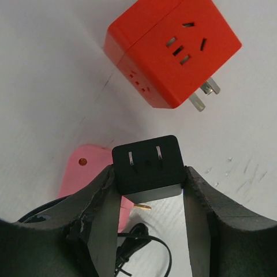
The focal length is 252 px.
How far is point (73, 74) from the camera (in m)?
0.19
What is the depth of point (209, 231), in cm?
6.5
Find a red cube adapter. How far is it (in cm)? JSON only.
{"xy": [170, 52], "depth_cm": 14.7}
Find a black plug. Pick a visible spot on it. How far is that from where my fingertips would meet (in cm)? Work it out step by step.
Where the fingertips would meet: at (153, 171), depth ~ 14.9 cm
Black plug: at (148, 167), depth ~ 12.5 cm
Forward = object depth - fingertip depth = 12.5 - 14.9 = -2.4 cm
Right of the fingertips ~ -0.2 cm
Down from the fingertips ~ -0.5 cm
Total distance = sqrt(forward**2 + right**2 + down**2) = sqrt((-2.4)**2 + (-0.2)**2 + (-0.5)**2) = 2.5 cm
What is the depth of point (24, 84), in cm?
18.5
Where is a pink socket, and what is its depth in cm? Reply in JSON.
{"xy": [81, 172], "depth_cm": 19.1}
